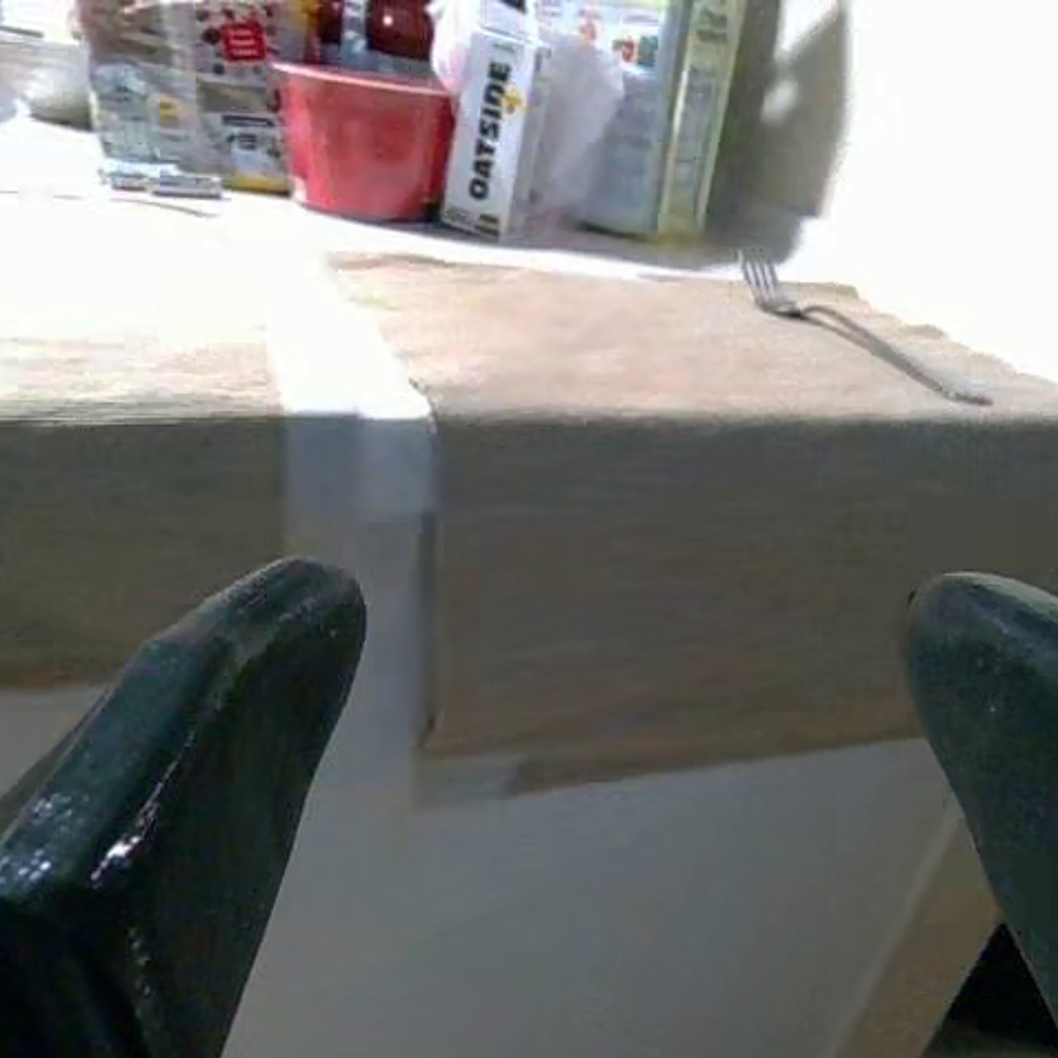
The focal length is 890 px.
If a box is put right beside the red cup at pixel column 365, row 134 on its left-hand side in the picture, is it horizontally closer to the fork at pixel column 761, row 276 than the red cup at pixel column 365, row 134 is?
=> no
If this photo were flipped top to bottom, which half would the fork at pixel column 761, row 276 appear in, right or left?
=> right
